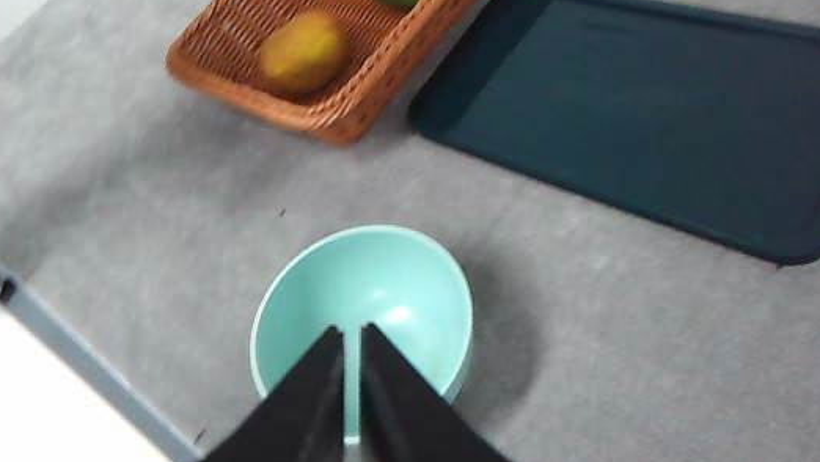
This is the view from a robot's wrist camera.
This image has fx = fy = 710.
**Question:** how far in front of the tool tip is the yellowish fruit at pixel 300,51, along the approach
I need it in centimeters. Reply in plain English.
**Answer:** Along where the gripper points, the separation between its tips and the yellowish fruit at pixel 300,51 is 42 cm.

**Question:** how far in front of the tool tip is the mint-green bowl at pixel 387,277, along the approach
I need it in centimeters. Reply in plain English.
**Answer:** Along where the gripper points, the separation between its tips and the mint-green bowl at pixel 387,277 is 26 cm.

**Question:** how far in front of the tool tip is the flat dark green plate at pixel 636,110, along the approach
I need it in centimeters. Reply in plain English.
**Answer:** Along where the gripper points, the separation between its tips and the flat dark green plate at pixel 636,110 is 33 cm.

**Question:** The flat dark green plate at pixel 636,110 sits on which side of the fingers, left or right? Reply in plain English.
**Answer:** Horizontally, the flat dark green plate at pixel 636,110 is offset from the gripper to the right.

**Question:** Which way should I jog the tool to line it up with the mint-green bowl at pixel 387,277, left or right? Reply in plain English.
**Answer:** Compared with the jaws, the mint-green bowl at pixel 387,277 is off to the right.

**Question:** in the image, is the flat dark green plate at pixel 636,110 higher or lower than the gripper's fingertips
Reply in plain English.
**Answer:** In the image, the flat dark green plate at pixel 636,110 appears higher than the gripper's fingertips.

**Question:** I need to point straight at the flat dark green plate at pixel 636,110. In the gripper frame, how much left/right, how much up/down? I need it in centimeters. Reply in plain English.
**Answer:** In gripper coordinates, pointing the fingers straight at the flat dark green plate at pixel 636,110 calls for a shift of 18 cm right and 5 cm down.

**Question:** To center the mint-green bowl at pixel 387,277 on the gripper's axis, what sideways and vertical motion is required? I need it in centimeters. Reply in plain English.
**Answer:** To line the gripper up with the mint-green bowl at pixel 387,277 in its own frame, it should move 2 cm right and 13 cm down.

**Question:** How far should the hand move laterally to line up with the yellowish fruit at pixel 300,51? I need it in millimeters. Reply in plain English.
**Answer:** Laterally, the yellowish fruit at pixel 300,51 lies away from the gripper tips by 35 mm left.

